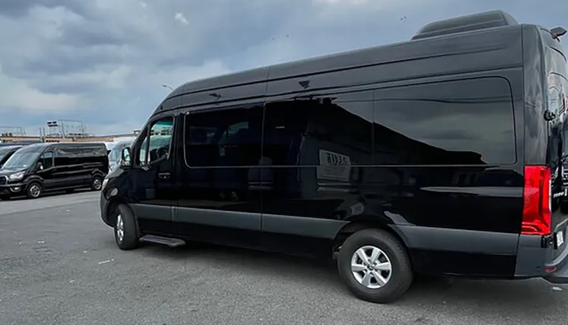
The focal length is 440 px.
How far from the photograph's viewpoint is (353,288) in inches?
179

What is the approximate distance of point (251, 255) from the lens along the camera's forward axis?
633 cm

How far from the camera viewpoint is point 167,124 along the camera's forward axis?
6446 mm

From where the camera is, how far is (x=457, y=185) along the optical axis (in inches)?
158

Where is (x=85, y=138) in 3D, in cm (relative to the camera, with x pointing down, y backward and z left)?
(-354, -6299, 2906)

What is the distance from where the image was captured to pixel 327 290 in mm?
4832

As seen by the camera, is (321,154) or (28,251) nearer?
(321,154)

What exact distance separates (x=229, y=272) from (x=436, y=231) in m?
2.59

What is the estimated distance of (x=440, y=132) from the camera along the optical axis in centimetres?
411

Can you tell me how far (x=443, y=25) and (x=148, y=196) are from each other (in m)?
4.58

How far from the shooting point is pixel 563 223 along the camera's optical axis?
424 centimetres

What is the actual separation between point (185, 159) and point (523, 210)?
409 centimetres

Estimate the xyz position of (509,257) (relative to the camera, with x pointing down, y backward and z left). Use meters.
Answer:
(0.80, -3.88, -1.89)

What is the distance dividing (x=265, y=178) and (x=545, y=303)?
3.04 m

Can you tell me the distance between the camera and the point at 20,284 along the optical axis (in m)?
5.14

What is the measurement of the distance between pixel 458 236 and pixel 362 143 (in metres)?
1.23

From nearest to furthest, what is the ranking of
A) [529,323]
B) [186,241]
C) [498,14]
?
[529,323] < [498,14] < [186,241]

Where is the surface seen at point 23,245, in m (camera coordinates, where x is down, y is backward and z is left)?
(1.45, -7.45, 4.56)

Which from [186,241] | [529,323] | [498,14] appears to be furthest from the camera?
[186,241]

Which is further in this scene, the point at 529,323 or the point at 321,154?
the point at 321,154

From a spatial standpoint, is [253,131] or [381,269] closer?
[381,269]

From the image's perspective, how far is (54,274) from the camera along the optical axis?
219 inches

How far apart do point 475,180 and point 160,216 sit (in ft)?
14.1
